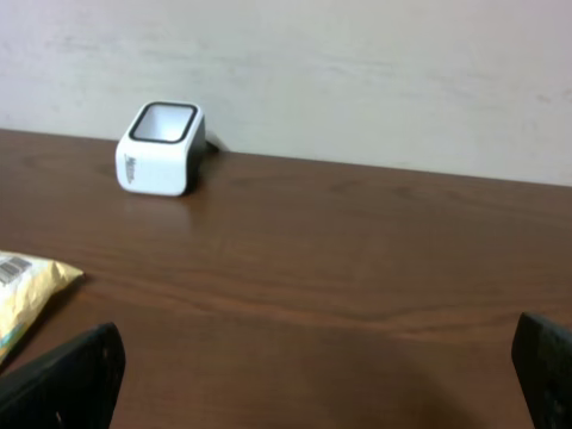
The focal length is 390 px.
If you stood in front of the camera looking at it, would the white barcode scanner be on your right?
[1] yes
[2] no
1
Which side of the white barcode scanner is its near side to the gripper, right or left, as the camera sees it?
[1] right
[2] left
1
